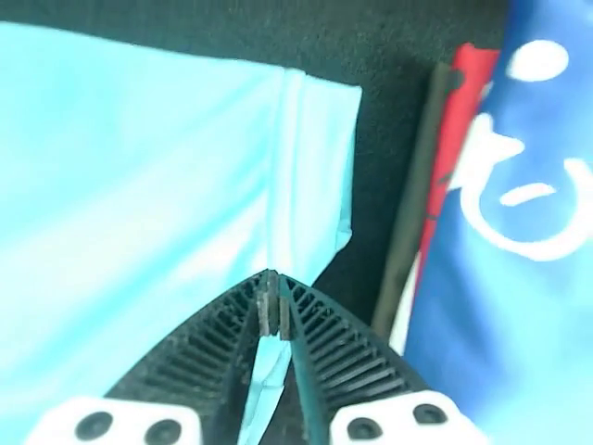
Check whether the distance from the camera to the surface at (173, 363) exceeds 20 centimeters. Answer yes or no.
No
